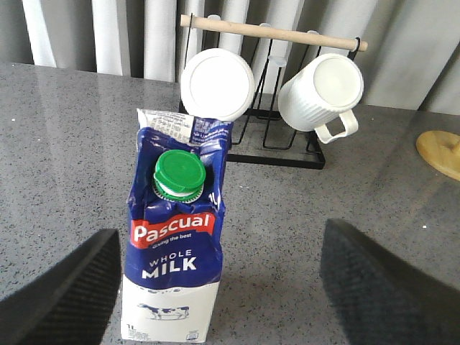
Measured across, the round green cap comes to 29mm.
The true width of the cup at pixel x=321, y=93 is 113mm.
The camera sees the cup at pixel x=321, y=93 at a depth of 424mm.
